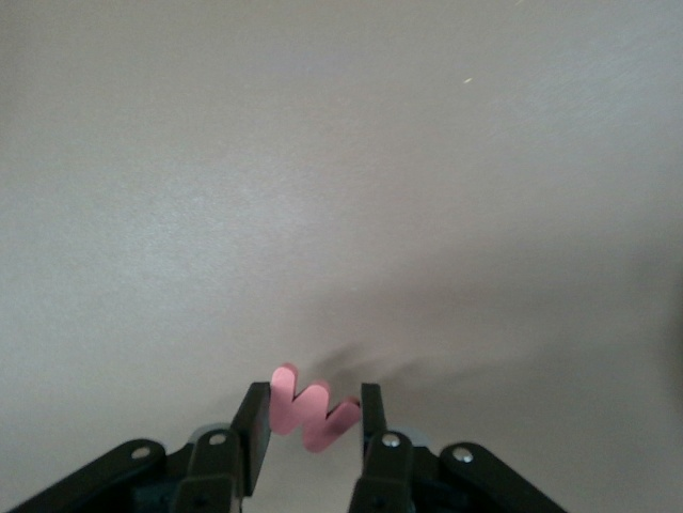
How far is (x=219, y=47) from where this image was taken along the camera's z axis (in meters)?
0.204

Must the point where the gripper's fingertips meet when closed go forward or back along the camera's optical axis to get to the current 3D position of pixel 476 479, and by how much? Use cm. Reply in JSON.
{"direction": "back", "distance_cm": 6.5}

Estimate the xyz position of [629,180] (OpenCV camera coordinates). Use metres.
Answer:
(0.135, -0.037, 0.193)

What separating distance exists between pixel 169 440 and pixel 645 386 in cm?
23.2

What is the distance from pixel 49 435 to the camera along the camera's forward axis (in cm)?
20.8

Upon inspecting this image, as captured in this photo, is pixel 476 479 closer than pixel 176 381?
Yes

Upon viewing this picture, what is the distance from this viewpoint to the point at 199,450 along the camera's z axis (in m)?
0.112

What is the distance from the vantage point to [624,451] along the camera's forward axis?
0.633 feet

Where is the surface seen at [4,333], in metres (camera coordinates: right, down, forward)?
(-0.174, 0.039, 0.210)

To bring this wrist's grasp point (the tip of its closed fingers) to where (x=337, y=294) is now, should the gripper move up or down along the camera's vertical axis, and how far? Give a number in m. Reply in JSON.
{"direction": "up", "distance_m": 0.042}

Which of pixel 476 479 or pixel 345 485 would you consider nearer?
pixel 476 479

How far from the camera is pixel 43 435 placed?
20.8 centimetres

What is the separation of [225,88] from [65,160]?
0.090 meters

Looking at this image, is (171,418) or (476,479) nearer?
(476,479)

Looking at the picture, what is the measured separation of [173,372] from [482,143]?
0.188 meters

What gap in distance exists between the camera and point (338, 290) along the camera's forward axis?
20.1 centimetres

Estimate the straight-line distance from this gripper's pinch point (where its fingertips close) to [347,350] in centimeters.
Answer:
4.1

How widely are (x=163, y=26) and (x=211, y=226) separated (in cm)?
10.4

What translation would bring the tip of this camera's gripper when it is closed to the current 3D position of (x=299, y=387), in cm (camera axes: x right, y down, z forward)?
(-1.1, 0.3, 3.8)

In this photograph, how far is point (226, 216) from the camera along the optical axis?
0.668 feet

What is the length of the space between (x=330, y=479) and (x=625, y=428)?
0.143 meters

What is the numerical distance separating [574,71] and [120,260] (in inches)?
9.46

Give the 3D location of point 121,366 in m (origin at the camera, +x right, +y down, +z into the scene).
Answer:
(-0.112, 0.054, 0.206)

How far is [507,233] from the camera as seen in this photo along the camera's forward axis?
0.196m

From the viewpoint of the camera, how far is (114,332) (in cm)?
20.7
